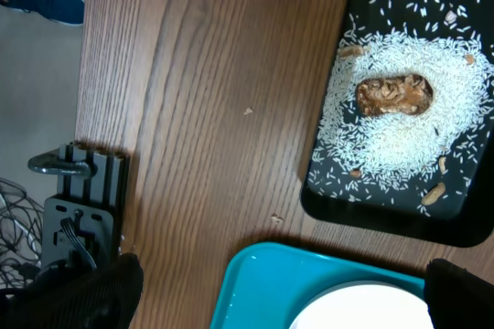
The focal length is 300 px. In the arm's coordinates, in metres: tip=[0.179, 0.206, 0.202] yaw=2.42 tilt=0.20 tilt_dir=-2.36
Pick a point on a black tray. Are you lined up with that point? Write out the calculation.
Black tray: at (461, 228)
Spot straight below the gripper: (280, 144)
Offset right in the picture ≈ 0.188 m
Offset up in the picture ≈ -0.082 m
Picture right, in the arm's axes = (cos(yaw), sin(yaw)) = (cos(2.42), sin(2.42)) = (-0.751, 0.661)
Picture up, in the arm's axes = (-sin(yaw), cos(yaw)) = (-0.661, -0.751)
Move = offset right × picture right + offset up × picture up = 0.188 × (-0.751, 0.661) + (-0.082) × (-0.661, -0.751) = (-0.087, 0.186) m
New position = tip + move = (0.179, 0.206) + (-0.087, 0.186) = (0.092, 0.392) m
Distance to move = √((-0.087)² + 0.186²) = 0.205 m
Lined up (within 0.02 m)? 0.205 ≥ 0.02, so no
